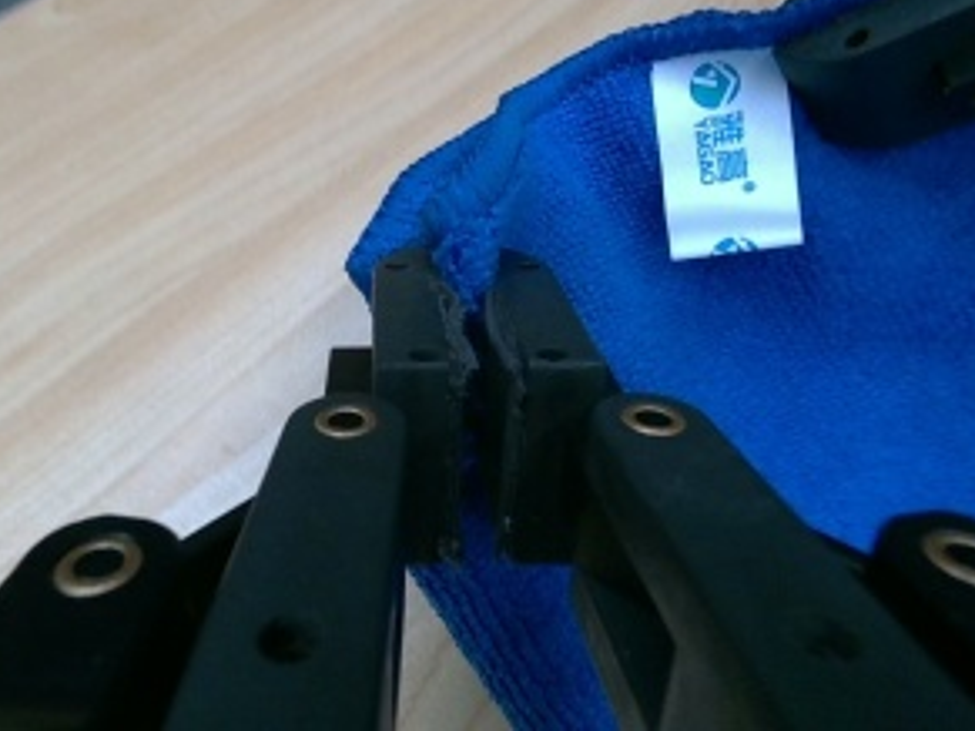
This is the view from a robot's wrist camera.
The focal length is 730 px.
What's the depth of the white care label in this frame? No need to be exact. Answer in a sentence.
The depth is 11 centimeters.
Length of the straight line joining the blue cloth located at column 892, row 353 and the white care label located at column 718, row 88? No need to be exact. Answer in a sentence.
I'd say 6 centimeters.
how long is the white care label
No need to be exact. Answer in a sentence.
I'd say 3 centimeters.
